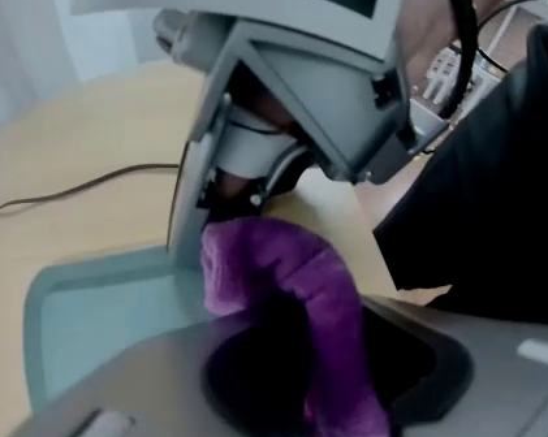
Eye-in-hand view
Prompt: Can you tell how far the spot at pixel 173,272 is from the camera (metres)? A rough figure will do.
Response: 0.13 m.

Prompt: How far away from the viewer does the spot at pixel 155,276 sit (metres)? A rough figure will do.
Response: Looks like 0.13 m.

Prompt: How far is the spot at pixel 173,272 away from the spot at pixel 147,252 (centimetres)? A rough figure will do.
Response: About 2 cm apart.

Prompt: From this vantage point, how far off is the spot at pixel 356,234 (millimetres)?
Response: It's 143 mm away.

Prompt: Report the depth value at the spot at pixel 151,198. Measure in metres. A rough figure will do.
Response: The depth is 0.16 m.

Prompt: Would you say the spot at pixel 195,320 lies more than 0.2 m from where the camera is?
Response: No

